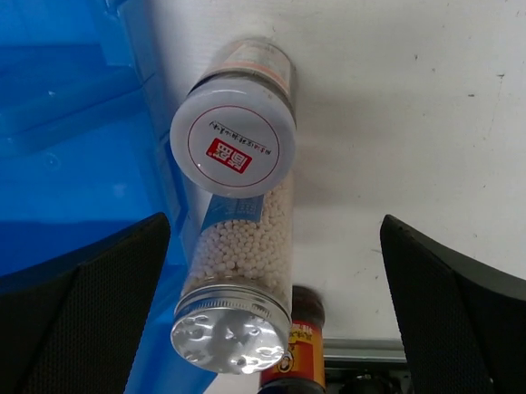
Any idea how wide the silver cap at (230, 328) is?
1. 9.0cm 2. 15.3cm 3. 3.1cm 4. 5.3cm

4.

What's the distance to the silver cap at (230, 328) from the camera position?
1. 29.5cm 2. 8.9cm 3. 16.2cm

3.

